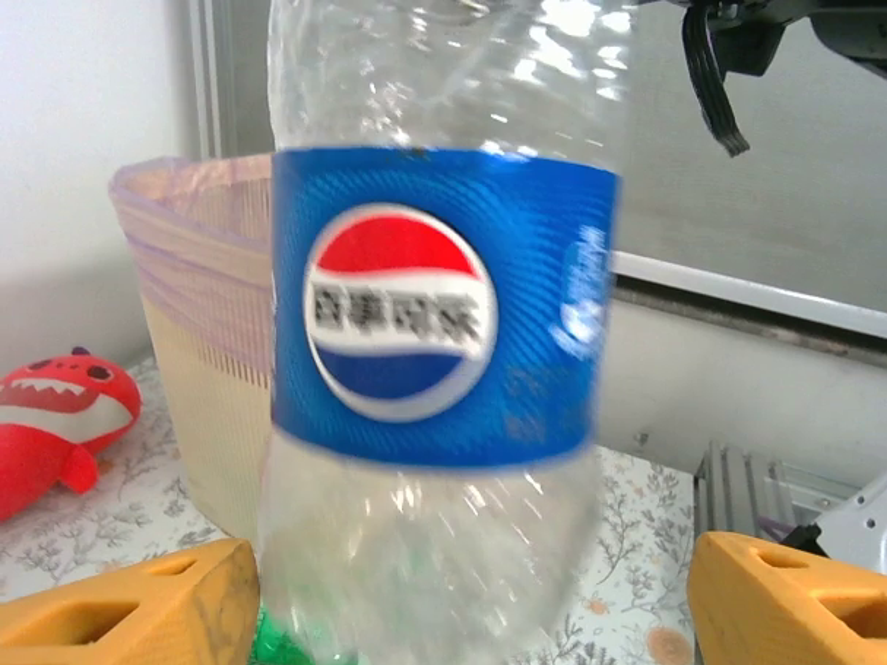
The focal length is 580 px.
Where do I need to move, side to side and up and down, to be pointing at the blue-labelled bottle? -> Left 0.005 meters, up 0.045 meters.
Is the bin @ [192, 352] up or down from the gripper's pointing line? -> Down.
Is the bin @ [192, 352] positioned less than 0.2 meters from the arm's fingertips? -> No.
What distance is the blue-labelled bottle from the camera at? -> About 0.074 meters.
